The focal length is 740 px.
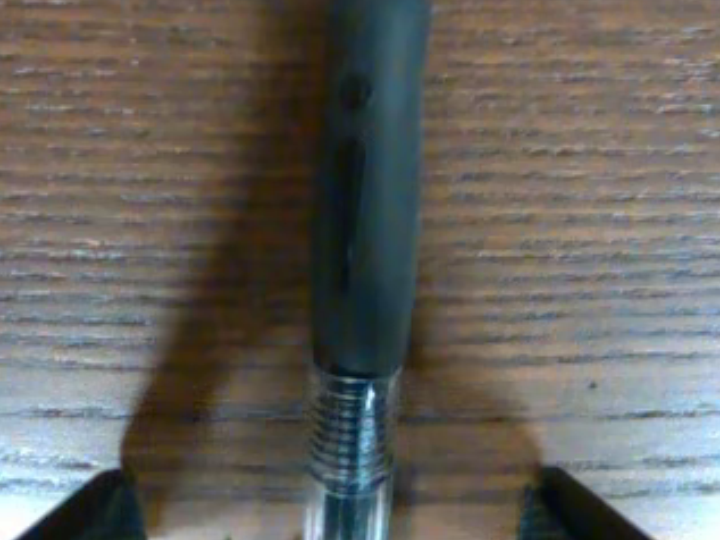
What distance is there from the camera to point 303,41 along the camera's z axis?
0.082 m

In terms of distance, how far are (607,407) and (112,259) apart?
0.065 metres

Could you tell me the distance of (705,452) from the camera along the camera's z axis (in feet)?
0.317

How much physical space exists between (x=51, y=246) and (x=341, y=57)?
0.043 metres

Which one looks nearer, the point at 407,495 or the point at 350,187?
the point at 350,187

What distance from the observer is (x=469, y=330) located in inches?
3.62

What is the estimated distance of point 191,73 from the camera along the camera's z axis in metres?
0.083

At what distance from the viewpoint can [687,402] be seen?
0.311 feet

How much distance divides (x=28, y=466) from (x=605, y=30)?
0.090 metres

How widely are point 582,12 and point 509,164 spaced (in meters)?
0.018

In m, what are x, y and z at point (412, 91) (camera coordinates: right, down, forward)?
(0.005, -0.019, 0.077)

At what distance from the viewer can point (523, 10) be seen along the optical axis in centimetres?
8.2

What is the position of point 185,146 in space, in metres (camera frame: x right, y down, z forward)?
(-0.021, -0.015, 0.086)

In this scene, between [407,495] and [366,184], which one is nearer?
[366,184]

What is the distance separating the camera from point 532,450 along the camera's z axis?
0.317ft

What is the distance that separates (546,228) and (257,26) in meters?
0.041

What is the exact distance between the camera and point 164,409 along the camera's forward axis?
0.312 ft

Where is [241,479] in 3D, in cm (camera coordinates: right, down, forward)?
(-1.6, 2.8, 9.8)

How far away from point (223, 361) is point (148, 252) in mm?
17

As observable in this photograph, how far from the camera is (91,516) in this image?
0.079 meters
